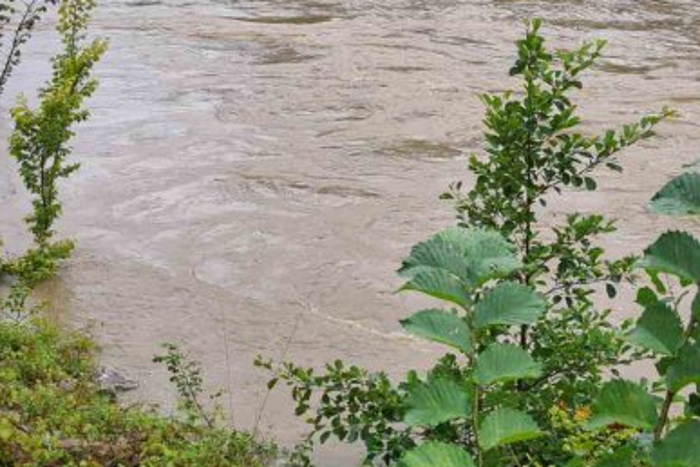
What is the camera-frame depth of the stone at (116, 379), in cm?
442.4
